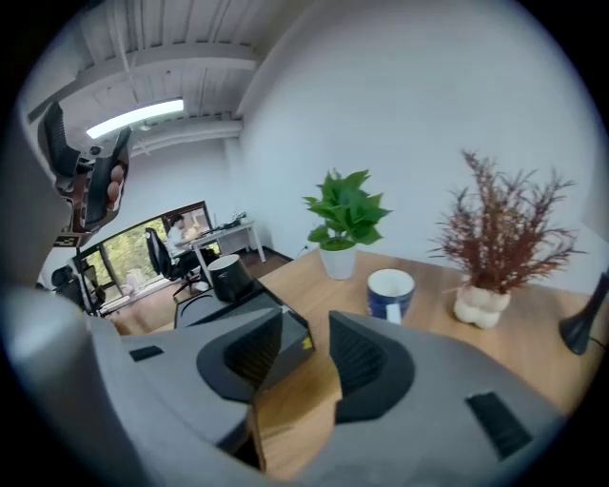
the spot at pixel (351, 165) compared to the spot at pixel (240, 130), nearer - The spot at pixel (351, 165)
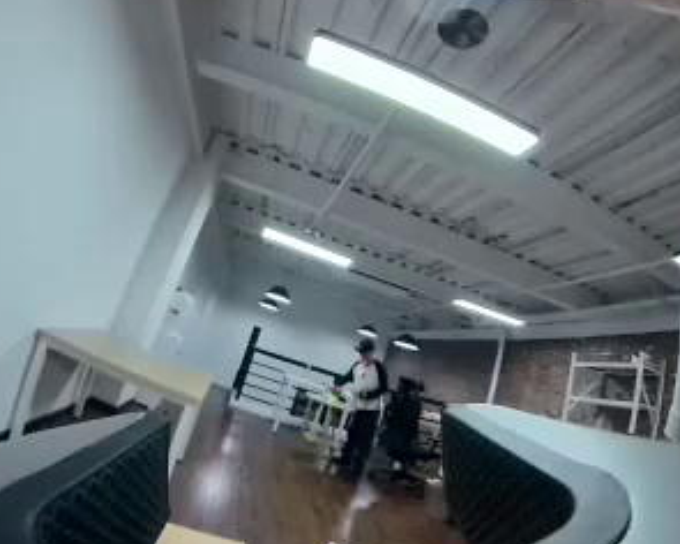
the spot at pixel (153, 185) compared to the spot at pixel (102, 275), nearer - The spot at pixel (102, 275)
